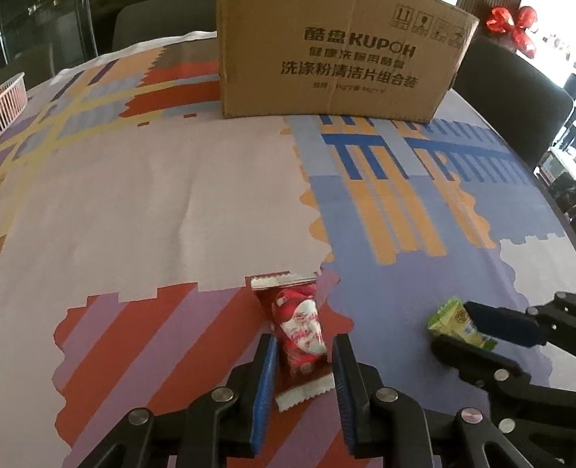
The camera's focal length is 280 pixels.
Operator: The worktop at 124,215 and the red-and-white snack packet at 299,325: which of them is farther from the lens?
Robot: The worktop
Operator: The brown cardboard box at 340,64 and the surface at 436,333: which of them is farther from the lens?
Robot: The brown cardboard box at 340,64
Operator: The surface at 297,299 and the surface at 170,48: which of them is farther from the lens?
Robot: The surface at 170,48
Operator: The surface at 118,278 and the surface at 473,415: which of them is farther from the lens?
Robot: The surface at 118,278
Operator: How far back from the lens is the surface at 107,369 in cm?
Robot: 11.6 cm
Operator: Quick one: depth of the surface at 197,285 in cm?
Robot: 15.0 cm
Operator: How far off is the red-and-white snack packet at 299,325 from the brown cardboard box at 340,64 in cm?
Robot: 21.7 cm
